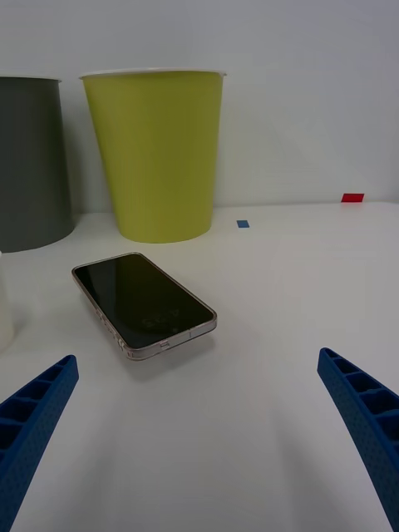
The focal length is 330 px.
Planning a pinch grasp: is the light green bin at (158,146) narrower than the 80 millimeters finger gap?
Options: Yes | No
No
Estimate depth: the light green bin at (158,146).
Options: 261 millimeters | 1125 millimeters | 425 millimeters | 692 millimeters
425 millimeters
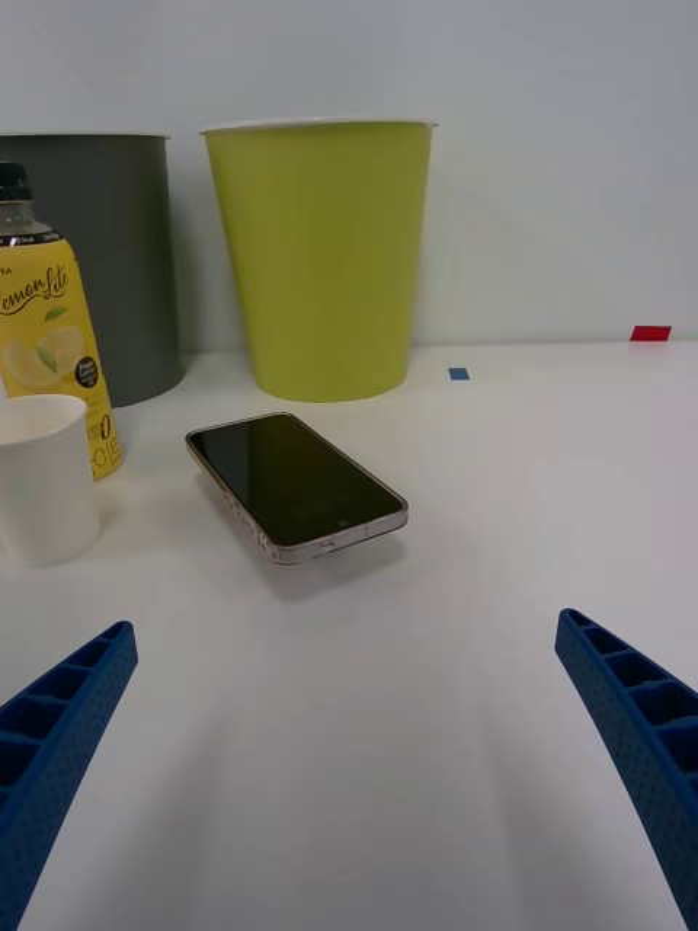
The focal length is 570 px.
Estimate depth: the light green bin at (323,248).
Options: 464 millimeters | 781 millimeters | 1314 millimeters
464 millimeters
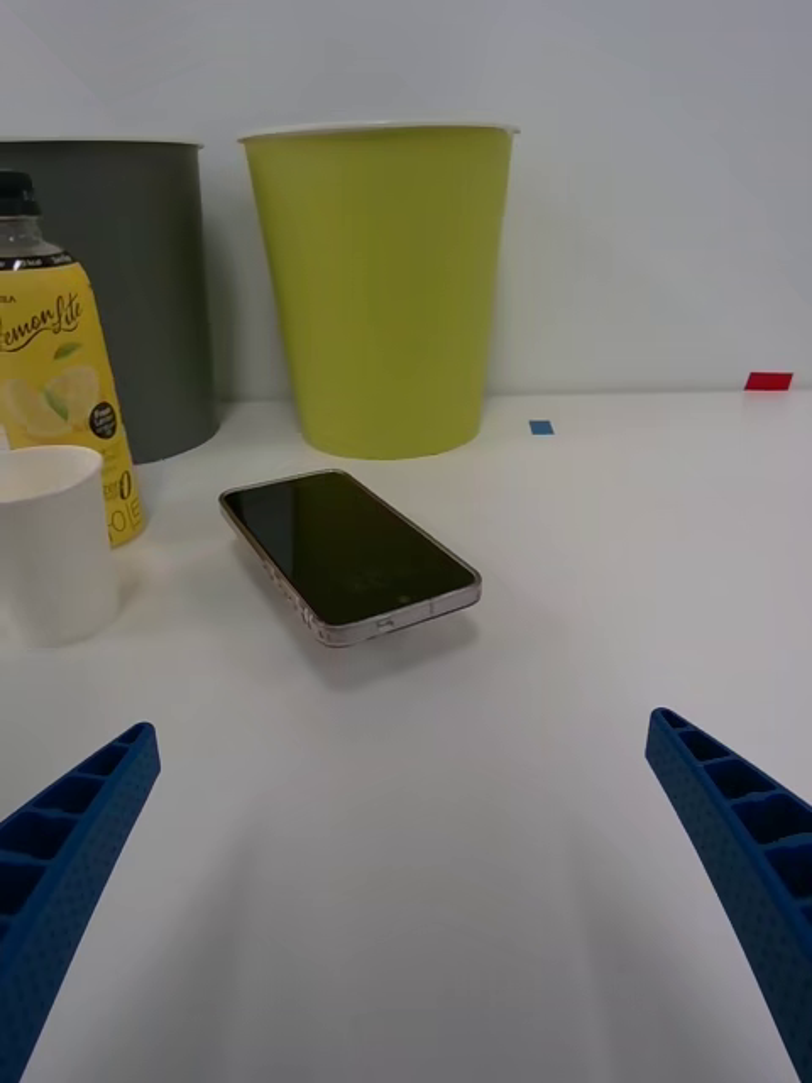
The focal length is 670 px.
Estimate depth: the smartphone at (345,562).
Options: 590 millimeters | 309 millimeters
309 millimeters
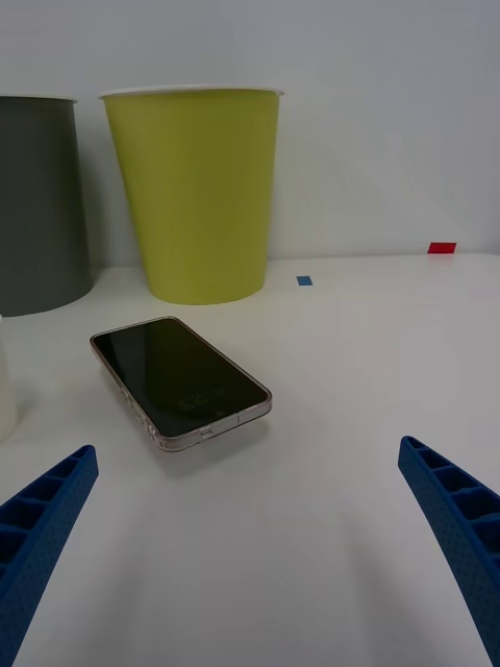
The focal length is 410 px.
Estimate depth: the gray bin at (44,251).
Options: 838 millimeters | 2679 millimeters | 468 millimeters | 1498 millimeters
468 millimeters
